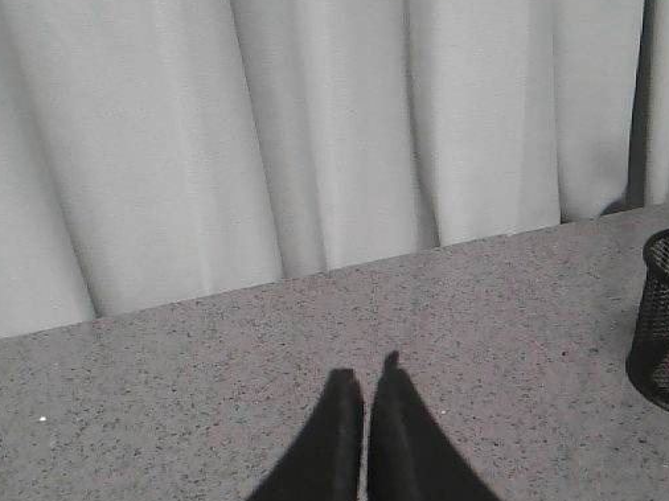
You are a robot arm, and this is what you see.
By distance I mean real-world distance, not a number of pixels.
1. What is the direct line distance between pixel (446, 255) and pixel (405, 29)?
~0.205 metres
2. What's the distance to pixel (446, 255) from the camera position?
~0.602 metres
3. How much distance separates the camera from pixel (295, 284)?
~0.576 metres
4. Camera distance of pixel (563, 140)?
~0.643 metres
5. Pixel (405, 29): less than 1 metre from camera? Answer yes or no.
yes
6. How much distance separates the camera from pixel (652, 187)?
~0.678 metres
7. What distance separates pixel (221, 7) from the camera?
~0.457 metres
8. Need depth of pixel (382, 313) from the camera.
~0.531 metres
